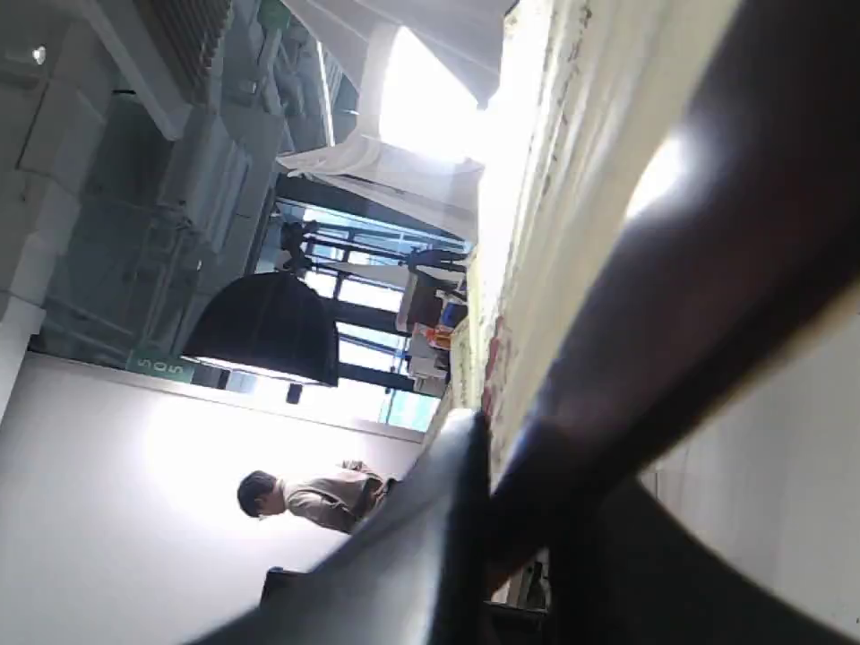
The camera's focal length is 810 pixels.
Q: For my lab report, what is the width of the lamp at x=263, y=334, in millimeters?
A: 630 millimeters
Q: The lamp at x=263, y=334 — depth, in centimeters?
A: 372.4 centimeters
